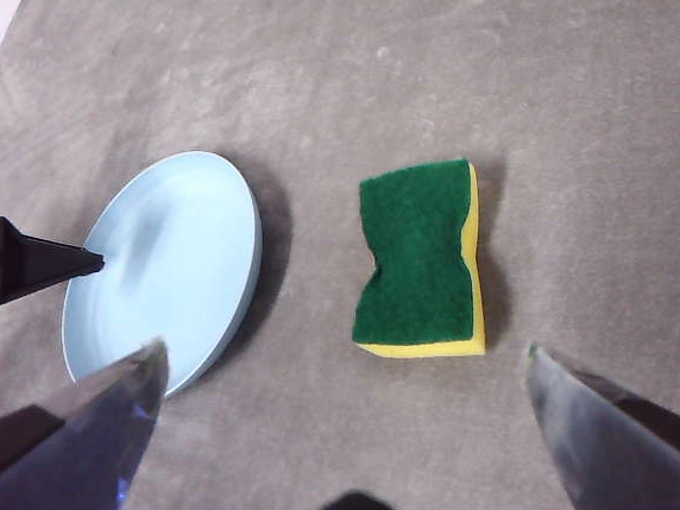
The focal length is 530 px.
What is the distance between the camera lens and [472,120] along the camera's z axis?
324 mm

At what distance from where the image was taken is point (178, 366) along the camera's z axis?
37.3 cm

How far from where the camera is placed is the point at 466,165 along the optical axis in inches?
11.04

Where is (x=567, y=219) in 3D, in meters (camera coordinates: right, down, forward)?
(0.117, -0.018, 0.273)

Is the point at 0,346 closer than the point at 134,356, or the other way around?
the point at 134,356

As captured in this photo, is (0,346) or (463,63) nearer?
(463,63)

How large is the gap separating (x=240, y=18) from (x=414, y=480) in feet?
1.374

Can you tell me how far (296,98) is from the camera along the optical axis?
16.36 inches

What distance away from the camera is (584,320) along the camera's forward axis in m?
0.254

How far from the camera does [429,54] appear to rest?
14.15 inches

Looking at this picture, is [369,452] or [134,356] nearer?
[134,356]

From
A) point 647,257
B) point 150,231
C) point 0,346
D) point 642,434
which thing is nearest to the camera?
point 642,434

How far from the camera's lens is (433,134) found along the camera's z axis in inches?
13.22

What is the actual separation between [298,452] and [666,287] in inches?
8.26

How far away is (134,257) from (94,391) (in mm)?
358

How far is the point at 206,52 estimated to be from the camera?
504mm

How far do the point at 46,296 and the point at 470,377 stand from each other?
41.0 cm

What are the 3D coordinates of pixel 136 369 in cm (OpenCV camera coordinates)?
(-4.2, 2.4, 11.3)

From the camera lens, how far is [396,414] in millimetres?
288

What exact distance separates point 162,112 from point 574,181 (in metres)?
0.383

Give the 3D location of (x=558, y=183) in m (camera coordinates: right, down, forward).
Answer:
(0.115, -0.038, 0.282)

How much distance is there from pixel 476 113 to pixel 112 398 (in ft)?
0.913

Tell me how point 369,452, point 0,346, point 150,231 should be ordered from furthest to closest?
point 0,346 → point 150,231 → point 369,452
